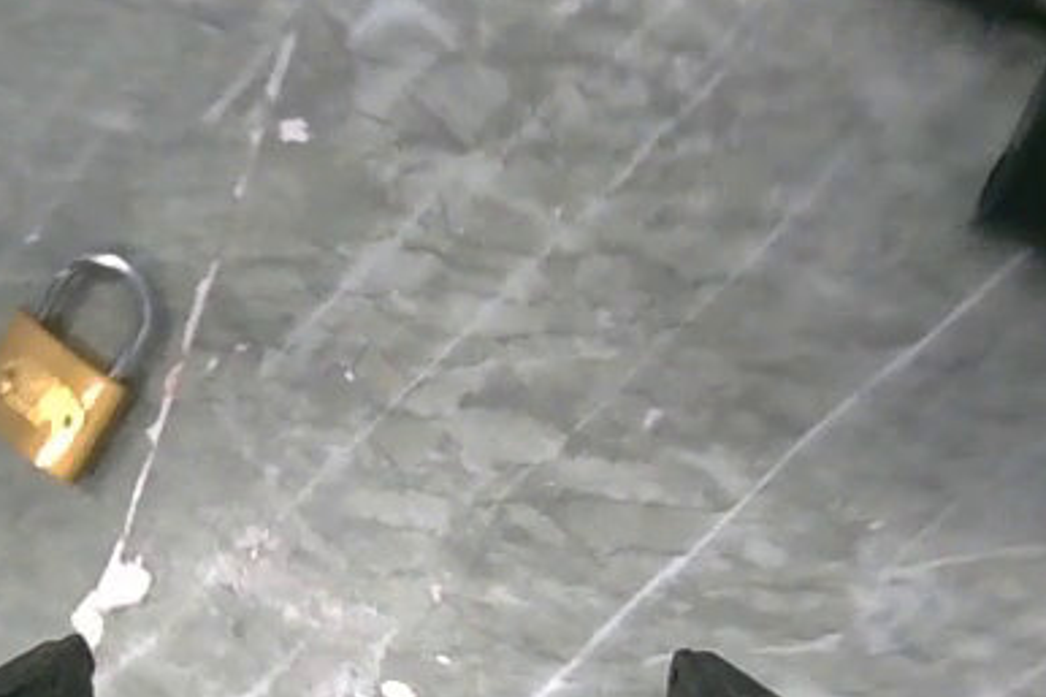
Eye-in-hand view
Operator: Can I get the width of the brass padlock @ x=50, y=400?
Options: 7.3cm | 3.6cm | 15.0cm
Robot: 3.6cm
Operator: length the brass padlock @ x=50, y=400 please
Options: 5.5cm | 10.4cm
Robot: 5.5cm
